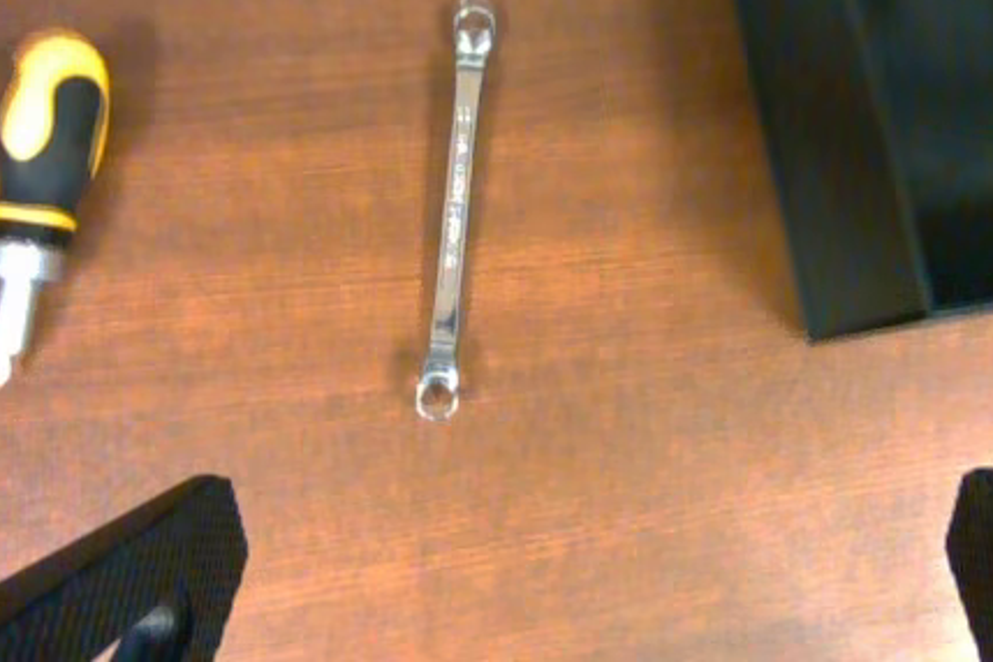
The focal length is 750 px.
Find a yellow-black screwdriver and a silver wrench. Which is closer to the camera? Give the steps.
Yellow-black screwdriver: pixel (56, 103), depth ~ 25.1 cm
Silver wrench: pixel (438, 394), depth ~ 28.2 cm
Comparison: 25.1 < 28.2
Closer: yellow-black screwdriver
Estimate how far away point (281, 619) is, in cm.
25.7
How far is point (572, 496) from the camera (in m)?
0.283
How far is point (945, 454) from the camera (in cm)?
31.4
